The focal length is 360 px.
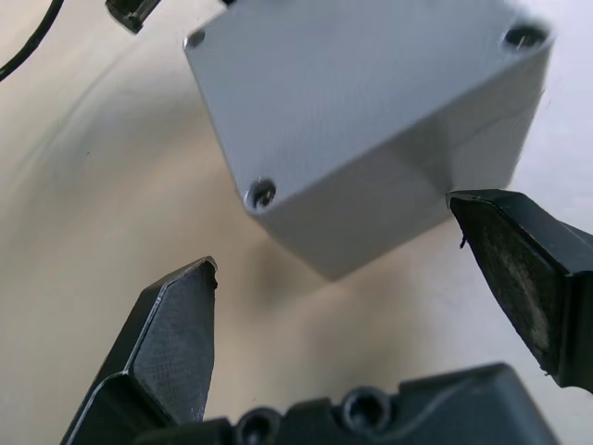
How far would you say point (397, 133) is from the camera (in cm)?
7.7

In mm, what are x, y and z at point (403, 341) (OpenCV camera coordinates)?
(33, 39, 114)

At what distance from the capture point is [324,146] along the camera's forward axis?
0.270ft

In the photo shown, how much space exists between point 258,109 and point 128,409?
7.2cm

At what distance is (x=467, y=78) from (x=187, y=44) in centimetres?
9.0

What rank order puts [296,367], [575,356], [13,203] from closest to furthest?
[575,356]
[296,367]
[13,203]

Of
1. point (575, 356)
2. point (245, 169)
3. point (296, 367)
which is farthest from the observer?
point (296, 367)

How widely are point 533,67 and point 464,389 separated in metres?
0.067

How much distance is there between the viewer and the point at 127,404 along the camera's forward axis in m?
0.063

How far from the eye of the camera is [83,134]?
0.790ft

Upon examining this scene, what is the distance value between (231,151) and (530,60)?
0.070m

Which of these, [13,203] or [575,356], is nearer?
[575,356]

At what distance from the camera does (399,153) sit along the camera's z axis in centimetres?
8.4

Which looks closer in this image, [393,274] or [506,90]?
[506,90]

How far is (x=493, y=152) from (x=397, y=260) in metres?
0.046

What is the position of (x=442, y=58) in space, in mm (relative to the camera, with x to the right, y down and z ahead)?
(32, -35, 79)

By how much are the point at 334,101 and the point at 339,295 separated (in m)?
0.068

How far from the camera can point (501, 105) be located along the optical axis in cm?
8.2

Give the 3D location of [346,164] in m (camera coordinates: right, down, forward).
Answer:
(0.011, -0.012, 0.080)

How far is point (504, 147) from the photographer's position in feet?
0.329

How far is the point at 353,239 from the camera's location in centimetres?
10.7

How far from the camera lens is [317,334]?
12.2cm

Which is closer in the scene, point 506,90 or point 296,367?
point 506,90
